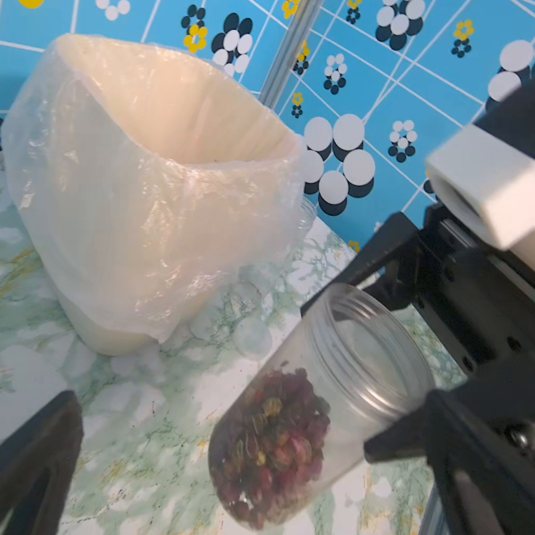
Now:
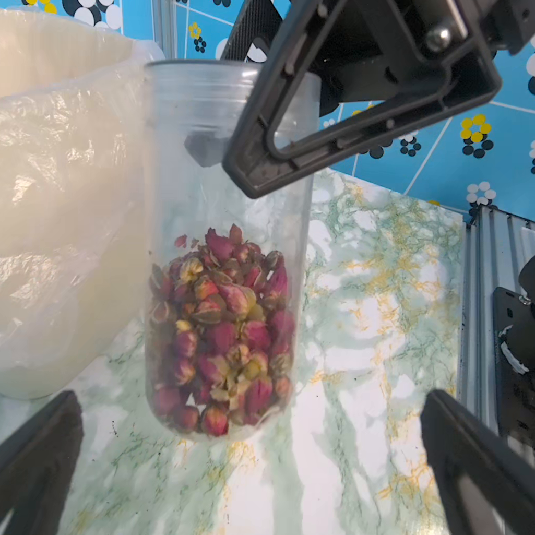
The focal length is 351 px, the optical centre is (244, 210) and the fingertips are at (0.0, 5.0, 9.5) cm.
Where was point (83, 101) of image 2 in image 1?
[266, 180]
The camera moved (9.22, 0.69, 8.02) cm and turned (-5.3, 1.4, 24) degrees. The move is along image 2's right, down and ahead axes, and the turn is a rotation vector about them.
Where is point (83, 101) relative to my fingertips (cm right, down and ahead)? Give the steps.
Match in image 1: (266, 180)
Lens distortion: small
Without the rotation = (266, 180) rotated by (5.3, -1.4, -24) degrees = (237, 143)
Parallax in x = 237 - 83 = 154 px
Pixels from centre = 237 - 244 = -7 px
Depth = (focal length * move right - pixels from centre * move ahead) / parallax = (351 * 9.22 - (-7) * 8.02) / 154 = (3236.22 - (-56.14)) / 154 = 3292.36 / 154 = 21.4 cm
Right of the camera ~ -9.8 cm
Down from the camera ~ -6.2 cm
Offset = (right, down, depth) - fingertips = (-9.8, -6.2, 21.4) - (0.0, 5.0, 9.5) = (-9.8, -11.2, 11.9) cm
Between the fingers? no
